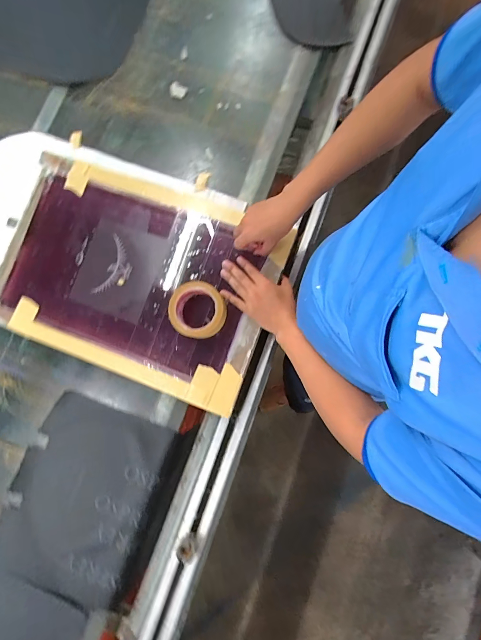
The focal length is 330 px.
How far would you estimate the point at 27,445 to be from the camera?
0.68 meters

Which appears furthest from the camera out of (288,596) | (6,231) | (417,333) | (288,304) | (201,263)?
(288,596)

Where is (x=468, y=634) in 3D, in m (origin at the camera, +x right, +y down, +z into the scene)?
(0.837, 1.157, 1.202)

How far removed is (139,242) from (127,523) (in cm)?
57.4

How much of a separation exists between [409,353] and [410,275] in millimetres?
71

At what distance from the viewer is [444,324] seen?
24.5 centimetres

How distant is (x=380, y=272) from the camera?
33.8 centimetres

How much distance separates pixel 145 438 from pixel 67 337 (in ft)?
0.86

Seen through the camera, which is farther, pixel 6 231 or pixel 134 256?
pixel 6 231

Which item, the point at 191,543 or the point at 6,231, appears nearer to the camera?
the point at 191,543

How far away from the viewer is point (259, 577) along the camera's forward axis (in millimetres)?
1311

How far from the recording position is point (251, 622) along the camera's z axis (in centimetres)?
127.1

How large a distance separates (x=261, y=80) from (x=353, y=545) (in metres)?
1.63

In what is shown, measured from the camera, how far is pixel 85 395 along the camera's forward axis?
703mm

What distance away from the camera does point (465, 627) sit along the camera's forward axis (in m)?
1.21

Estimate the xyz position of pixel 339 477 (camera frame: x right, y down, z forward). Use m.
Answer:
(0.416, 0.660, 1.371)

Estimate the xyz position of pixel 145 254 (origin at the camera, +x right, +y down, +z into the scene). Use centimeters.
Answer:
(-19.9, -13.8, 68.2)

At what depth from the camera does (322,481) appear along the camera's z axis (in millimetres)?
1375

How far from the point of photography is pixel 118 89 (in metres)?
0.78

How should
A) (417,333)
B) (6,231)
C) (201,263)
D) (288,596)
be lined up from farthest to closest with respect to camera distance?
(288,596), (6,231), (201,263), (417,333)

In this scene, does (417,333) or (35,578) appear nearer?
(417,333)

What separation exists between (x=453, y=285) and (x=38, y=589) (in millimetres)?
883

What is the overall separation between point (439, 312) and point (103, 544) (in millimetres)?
742
